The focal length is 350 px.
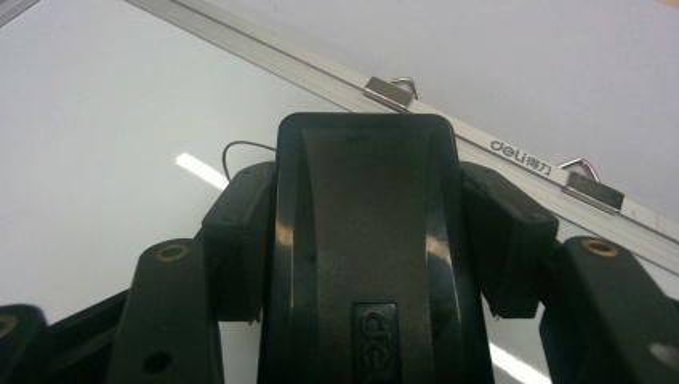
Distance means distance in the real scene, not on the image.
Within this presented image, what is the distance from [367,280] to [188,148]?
86 millimetres

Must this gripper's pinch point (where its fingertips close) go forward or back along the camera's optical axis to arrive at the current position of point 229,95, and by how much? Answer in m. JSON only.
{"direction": "forward", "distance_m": 0.023}

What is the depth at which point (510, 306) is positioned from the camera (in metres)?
0.075

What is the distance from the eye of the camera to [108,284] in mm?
106

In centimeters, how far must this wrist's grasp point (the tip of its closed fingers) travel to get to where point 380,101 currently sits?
4.5

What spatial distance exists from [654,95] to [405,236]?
0.153 meters

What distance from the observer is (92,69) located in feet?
0.457

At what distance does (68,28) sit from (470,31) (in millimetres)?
180

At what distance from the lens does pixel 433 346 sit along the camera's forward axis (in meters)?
0.070

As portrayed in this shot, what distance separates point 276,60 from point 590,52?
0.146 metres

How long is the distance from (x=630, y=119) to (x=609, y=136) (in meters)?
0.015

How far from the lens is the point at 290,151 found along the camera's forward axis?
0.093 meters

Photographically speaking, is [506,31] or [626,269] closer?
[626,269]

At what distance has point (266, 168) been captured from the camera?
0.317ft

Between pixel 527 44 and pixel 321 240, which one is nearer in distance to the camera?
pixel 321 240

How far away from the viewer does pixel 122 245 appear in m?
0.111

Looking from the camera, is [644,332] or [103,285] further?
[103,285]

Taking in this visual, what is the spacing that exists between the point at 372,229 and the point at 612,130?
12.9 cm

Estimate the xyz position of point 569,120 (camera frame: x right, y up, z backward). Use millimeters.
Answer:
(97, 30, -146)

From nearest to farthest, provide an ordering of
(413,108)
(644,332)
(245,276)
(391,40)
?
(644,332) < (245,276) < (413,108) < (391,40)

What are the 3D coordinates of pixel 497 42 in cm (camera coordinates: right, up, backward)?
(7.5, 7.1, -16.4)

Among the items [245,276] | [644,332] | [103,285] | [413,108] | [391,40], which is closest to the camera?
[644,332]

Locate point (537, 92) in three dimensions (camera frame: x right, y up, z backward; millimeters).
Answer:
(87, 44, -152)

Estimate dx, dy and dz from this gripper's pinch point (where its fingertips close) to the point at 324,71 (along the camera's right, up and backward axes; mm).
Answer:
(-15, 54, -24)

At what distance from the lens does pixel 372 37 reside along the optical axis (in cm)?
16.2

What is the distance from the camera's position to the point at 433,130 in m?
0.096

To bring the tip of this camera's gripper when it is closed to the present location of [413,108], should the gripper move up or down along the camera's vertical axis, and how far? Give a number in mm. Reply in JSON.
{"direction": "up", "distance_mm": 38}
